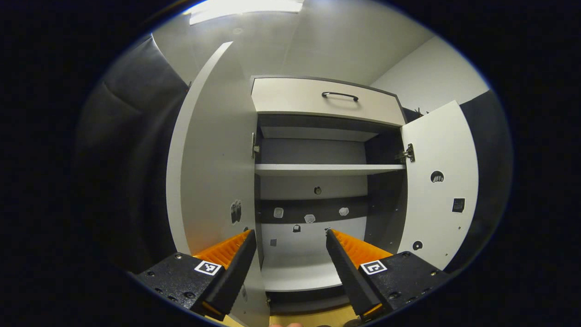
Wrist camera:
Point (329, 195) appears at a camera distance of 61.9 centimeters.
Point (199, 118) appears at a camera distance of 10.4 centimeters.
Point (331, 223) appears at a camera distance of 59.6 centimeters.
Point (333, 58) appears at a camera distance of 120.5 centimeters.
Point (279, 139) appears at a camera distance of 64.2 centimeters.
